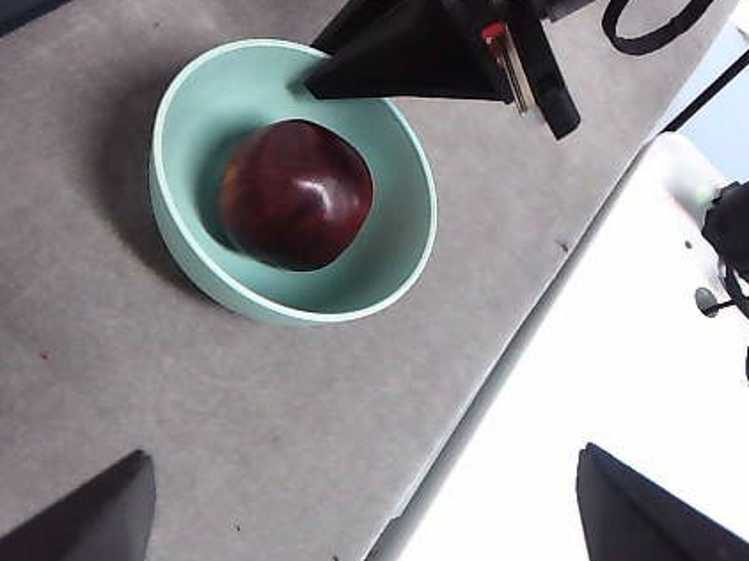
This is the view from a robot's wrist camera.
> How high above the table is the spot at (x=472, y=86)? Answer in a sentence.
Measured up from the table, the spot at (x=472, y=86) is at 0.091 m.
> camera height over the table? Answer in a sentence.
The lens's height over the table is 0.308 m.
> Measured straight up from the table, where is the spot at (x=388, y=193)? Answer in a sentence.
Measured up from the table, the spot at (x=388, y=193) is at 0.036 m.
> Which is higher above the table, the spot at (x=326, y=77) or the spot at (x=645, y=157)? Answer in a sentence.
The one that's higher is the spot at (x=326, y=77).
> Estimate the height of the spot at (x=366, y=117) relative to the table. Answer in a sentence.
Measured up from the table, the spot at (x=366, y=117) is at 0.044 m.
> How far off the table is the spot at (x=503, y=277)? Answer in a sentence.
The spot at (x=503, y=277) is 0.000 m above the table.
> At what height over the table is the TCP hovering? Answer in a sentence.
To bring its tips level with the table, the hand must descend 0.199 m.
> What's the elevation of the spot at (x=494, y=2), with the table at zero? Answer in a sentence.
The spot at (x=494, y=2) is 0.121 m above the table.
